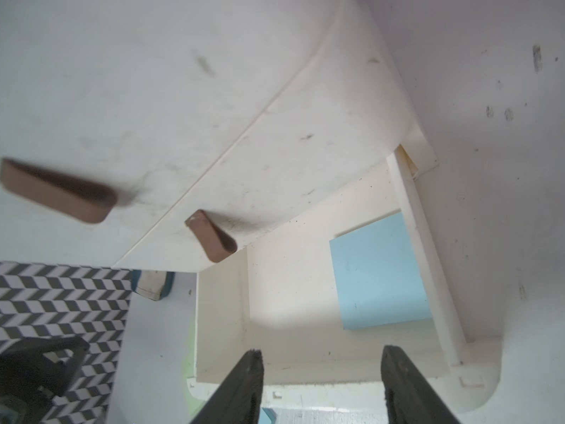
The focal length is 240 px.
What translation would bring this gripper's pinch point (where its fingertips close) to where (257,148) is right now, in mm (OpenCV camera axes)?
(-23, -81, 20)

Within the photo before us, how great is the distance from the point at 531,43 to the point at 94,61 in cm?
26.5

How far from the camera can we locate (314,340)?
21.9 centimetres

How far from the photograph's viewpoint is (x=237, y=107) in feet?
0.302

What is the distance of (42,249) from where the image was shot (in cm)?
16.4

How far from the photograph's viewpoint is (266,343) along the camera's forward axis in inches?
10.33

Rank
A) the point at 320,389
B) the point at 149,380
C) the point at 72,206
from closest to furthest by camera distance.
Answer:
the point at 72,206
the point at 320,389
the point at 149,380

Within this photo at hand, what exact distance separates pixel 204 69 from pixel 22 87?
5.4 cm

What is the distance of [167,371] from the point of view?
409 mm

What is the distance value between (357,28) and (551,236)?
168mm

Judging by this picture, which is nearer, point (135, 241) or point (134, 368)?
point (135, 241)

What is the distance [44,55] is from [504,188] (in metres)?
0.239

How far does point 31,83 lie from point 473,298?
238 mm

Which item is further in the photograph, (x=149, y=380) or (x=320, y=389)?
(x=149, y=380)

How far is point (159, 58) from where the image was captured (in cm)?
7.5

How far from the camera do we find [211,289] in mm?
274

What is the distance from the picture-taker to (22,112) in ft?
0.276

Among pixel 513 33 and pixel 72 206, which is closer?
pixel 72 206

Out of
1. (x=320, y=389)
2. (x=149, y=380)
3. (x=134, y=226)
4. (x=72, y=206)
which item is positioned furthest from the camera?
(x=149, y=380)

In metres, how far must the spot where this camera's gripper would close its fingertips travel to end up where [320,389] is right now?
0.064

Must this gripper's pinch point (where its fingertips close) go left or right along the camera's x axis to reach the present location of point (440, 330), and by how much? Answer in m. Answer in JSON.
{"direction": "right", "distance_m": 0.069}

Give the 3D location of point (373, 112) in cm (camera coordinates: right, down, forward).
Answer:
(4.2, -4.2, 10.6)

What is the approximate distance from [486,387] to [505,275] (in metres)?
0.082

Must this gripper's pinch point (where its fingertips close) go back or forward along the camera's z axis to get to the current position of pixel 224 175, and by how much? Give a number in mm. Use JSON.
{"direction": "forward", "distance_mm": 34}

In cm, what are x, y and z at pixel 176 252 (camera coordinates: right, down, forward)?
(-9.0, 3.2, 20.7)

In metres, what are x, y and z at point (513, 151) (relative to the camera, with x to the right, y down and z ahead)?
(0.164, -0.040, 0.157)

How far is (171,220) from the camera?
16.0cm
